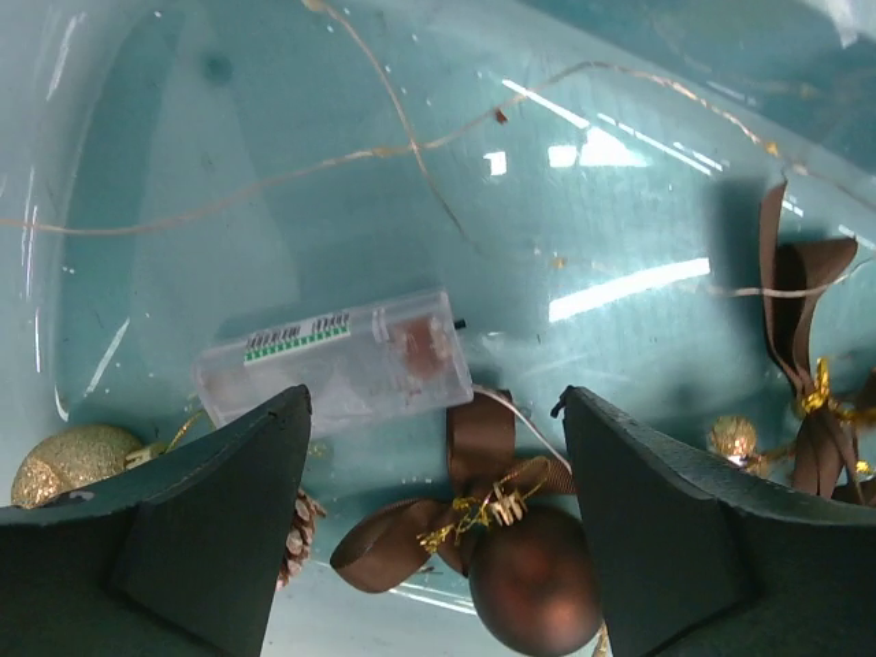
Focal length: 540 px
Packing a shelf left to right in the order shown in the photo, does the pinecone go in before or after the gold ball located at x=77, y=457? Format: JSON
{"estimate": "after"}
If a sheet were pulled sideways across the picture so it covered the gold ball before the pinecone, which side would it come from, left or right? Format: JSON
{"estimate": "left"}
